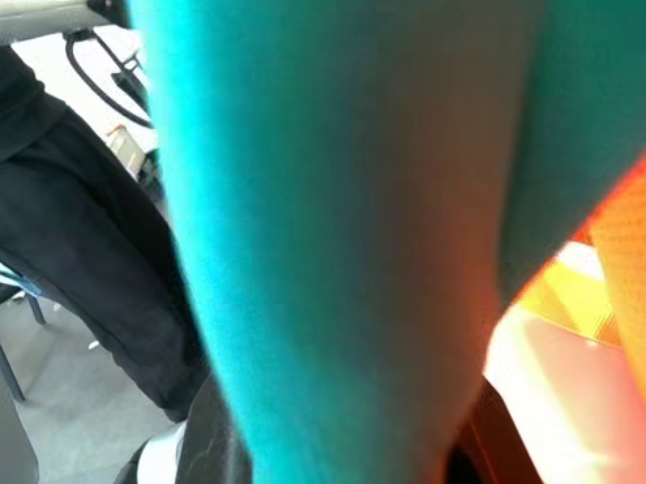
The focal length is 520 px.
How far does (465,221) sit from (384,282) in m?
0.01

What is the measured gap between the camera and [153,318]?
831mm

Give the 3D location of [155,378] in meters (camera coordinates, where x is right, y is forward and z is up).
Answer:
(-0.294, 0.885, -0.241)

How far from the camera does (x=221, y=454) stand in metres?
0.06

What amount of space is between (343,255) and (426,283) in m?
0.01

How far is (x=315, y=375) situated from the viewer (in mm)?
52

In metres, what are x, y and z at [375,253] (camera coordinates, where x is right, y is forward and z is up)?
(0.005, 0.051, -0.001)

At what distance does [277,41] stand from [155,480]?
392 mm

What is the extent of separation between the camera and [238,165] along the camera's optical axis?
46mm

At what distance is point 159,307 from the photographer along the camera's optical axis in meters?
0.83

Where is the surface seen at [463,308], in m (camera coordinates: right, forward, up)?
(0.015, 0.058, -0.007)

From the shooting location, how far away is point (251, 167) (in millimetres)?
46

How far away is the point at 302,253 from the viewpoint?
0.05 meters

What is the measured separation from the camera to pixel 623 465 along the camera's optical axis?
0.23m

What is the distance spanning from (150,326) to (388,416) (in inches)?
33.17

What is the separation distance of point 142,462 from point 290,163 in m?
0.40

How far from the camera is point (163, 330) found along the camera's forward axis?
2.779ft

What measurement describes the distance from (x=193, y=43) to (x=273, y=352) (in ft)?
0.10
